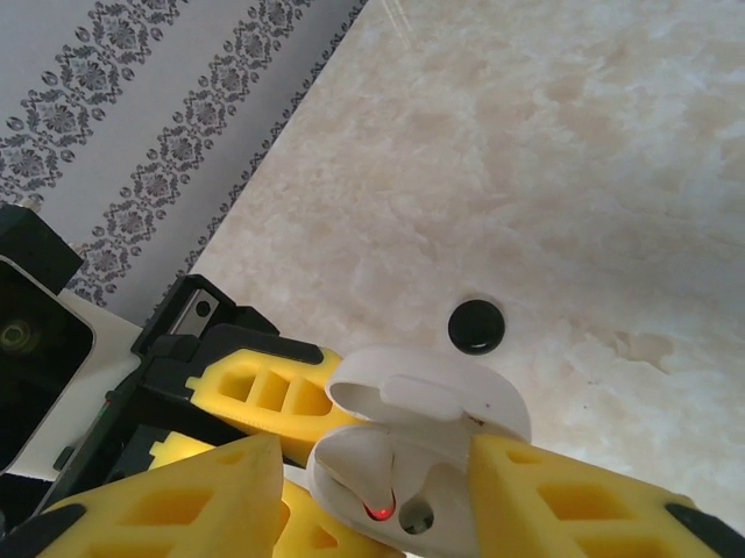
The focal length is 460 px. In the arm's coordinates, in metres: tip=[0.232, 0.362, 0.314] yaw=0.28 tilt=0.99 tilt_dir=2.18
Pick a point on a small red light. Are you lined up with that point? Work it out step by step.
Small red light: pixel (375, 509)
Where the gripper would land, going straight down: (384, 458)
Error right in the picture ~ -0.004 m
Error up in the picture ~ -0.009 m
Picture right, in the arm's axes = (cos(yaw), sin(yaw)) = (cos(0.28), sin(0.28)) = (0.961, 0.276)
Picture up, in the arm's axes = (-sin(yaw), cos(yaw)) = (-0.276, 0.961)
Move = error right * picture right + error up * picture up = -0.004 * (0.961, 0.276) + (-0.009) * (-0.276, 0.961) = (-0.001, -0.010) m
Target = tip + move = (0.232, 0.362) + (-0.001, -0.010) = (0.231, 0.352) m
Length of the move = sqrt((-0.001)**2 + (-0.010)**2) = 0.010 m
Lined up (within 0.02 m)? 0.010 < 0.02, so yes
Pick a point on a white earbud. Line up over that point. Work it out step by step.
White earbud: pixel (355, 466)
Where the gripper would land, going straight down: (384, 458)
Error right in the picture ~ -0.006 m
Error up in the picture ~ -0.002 m
Picture right, in the arm's axes = (cos(yaw), sin(yaw)) = (cos(0.28), sin(0.28)) = (0.961, 0.276)
Picture up, in the arm's axes = (-sin(yaw), cos(yaw)) = (-0.276, 0.961)
Move = error right * picture right + error up * picture up = -0.006 * (0.961, 0.276) + (-0.002) * (-0.276, 0.961) = (-0.005, -0.004) m
Target = tip + move = (0.232, 0.362) + (-0.005, -0.004) = (0.227, 0.358) m
Length of the move = sqrt((-0.005)**2 + (-0.004)**2) = 0.006 m
Lined up before moving (within 0.02 m)? 0.006 < 0.02, so yes
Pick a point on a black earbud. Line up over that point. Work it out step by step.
Black earbud: pixel (477, 327)
Where the gripper would land, going straight down: (384, 458)
Error right in the picture ~ -0.040 m (as if seen from straight overhead; perspective puts the point's pixel right of the landing spot)
Error up in the picture ~ 0.133 m
Picture right, in the arm's axes = (cos(yaw), sin(yaw)) = (cos(0.28), sin(0.28)) = (0.961, 0.276)
Picture up, in the arm's axes = (-sin(yaw), cos(yaw)) = (-0.276, 0.961)
Move = error right * picture right + error up * picture up = -0.040 * (0.961, 0.276) + 0.133 * (-0.276, 0.961) = (-0.075, 0.117) m
Target = tip + move = (0.232, 0.362) + (-0.075, 0.117) = (0.157, 0.479) m
Length of the move = sqrt((-0.075)**2 + 0.117**2) = 0.139 m
Lined up before moving (within 0.02 m)? 0.139 >= 0.02, so no
